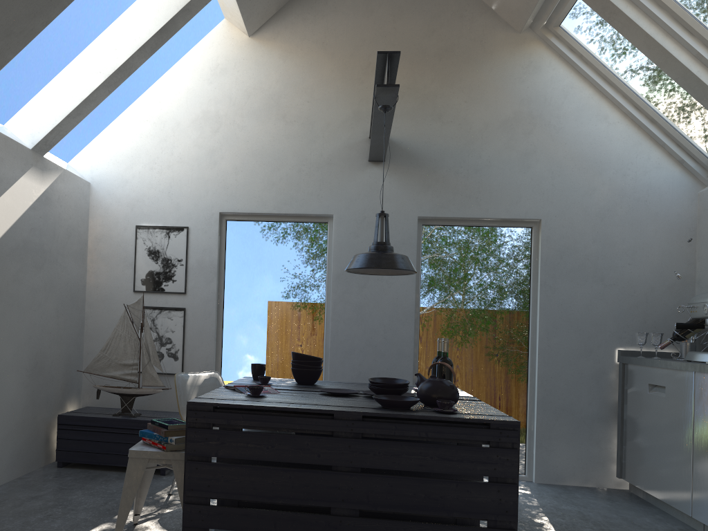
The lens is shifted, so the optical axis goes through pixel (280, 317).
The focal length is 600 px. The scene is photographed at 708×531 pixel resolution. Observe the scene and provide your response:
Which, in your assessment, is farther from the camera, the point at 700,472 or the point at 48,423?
the point at 48,423

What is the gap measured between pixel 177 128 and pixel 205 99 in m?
0.35

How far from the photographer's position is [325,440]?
274 cm

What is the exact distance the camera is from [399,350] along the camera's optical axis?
16.4 feet

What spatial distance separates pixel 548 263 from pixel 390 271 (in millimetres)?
1812

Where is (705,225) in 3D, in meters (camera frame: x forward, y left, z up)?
(4.64, -3.28, 0.70)

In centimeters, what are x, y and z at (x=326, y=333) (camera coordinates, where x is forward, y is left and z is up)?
(513, -40, -14)

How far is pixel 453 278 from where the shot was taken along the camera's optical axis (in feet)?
16.5

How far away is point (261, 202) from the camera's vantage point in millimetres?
5164

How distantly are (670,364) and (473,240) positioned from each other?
1.69 metres

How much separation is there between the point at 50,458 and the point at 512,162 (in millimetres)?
4431

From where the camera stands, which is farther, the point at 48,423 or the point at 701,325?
the point at 48,423

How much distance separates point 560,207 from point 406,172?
125 cm

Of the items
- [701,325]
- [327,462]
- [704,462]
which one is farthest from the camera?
[701,325]

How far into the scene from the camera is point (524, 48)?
493cm

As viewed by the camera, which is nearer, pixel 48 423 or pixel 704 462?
pixel 704 462

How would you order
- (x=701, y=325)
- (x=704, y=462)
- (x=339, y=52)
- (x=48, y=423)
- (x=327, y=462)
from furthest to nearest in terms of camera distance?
(x=339, y=52)
(x=48, y=423)
(x=701, y=325)
(x=704, y=462)
(x=327, y=462)

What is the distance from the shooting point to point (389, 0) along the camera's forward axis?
16.6ft

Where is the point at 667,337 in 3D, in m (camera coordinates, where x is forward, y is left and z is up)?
(4.76, -3.05, -0.16)

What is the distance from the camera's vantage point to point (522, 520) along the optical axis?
383 centimetres

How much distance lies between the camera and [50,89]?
435 centimetres

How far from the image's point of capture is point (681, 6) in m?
3.74

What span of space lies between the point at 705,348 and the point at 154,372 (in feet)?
13.3
